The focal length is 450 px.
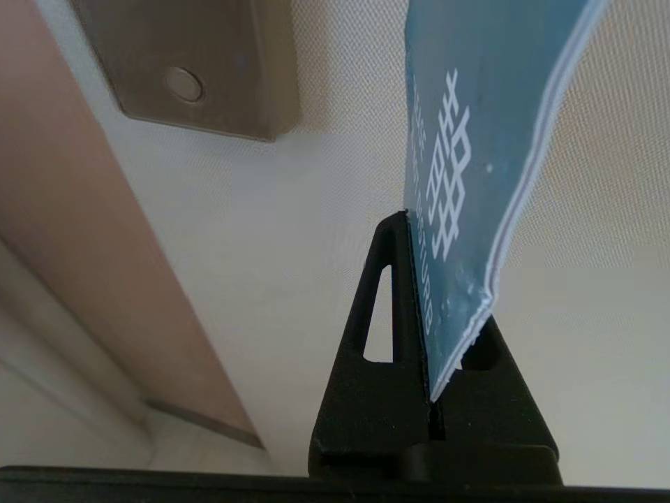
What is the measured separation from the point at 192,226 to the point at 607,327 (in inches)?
9.71

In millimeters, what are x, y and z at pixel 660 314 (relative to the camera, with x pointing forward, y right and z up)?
(210, 161, -31)

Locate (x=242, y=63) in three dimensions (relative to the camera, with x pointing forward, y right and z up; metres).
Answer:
(0.165, -0.033, 0.068)

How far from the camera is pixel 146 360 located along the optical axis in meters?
0.733

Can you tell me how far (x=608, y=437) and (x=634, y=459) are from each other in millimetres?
45

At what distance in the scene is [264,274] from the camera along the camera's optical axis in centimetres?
30.0

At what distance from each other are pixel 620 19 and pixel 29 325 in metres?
0.684

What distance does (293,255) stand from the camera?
10.78 inches

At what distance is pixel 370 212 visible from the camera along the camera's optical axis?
226 mm

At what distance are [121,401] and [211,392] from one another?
6.66 inches

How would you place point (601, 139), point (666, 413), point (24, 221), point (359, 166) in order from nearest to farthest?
point (601, 139)
point (359, 166)
point (666, 413)
point (24, 221)

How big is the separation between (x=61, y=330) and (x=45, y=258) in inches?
5.64

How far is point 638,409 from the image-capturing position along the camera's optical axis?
0.908 feet

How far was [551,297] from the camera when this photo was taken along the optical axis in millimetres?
226

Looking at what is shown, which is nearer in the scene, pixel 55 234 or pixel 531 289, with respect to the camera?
pixel 531 289

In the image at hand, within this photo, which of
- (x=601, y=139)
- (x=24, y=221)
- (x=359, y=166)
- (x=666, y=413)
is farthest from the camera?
(x=24, y=221)

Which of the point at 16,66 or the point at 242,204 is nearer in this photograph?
the point at 242,204

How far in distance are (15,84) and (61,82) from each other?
4.6 cm

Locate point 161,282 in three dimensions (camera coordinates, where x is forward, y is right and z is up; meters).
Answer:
(0.509, -0.189, -0.034)

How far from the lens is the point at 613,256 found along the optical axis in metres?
0.194

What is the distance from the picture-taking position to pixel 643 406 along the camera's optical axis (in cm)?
27.2

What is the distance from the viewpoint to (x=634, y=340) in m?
0.229
